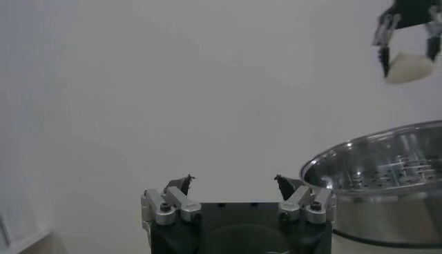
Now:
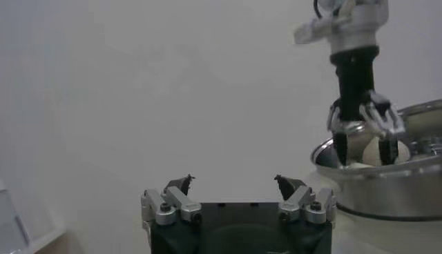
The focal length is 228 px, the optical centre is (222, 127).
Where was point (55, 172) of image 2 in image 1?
[43, 171]
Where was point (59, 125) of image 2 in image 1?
[50, 124]
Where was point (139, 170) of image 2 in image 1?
[130, 174]
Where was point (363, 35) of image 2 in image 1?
moved
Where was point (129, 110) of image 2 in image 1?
[122, 112]
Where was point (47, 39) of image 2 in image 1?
[43, 37]
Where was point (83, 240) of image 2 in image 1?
[67, 242]
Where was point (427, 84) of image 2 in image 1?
[420, 103]
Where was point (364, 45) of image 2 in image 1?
moved
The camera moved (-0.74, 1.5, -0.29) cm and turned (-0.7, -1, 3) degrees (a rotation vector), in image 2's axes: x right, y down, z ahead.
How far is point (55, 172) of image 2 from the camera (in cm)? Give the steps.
In image 1: (43, 171)
Lens distortion: small
With the camera's turn undone = (43, 171) rotated by (0.7, 1, -3) degrees = (52, 177)
Disparity in y = 177 - 172 = 5 px, too small to triangulate
Estimated depth: about 68.1 cm
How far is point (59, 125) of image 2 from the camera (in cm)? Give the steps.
In image 1: (50, 124)
Lens distortion: small
With the camera's turn undone = (50, 124) rotated by (0.7, 1, -3) degrees = (56, 130)
Disparity in y = 130 - 125 = 5 px, too small to triangulate
Estimated depth: about 67.0 cm
